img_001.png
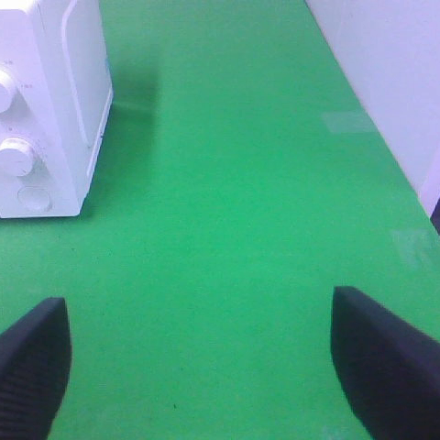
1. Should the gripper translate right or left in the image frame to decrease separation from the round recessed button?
left
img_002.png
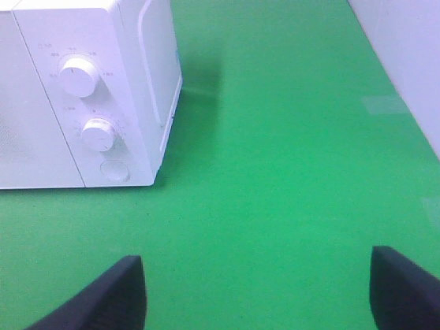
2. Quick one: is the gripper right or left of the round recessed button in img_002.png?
right
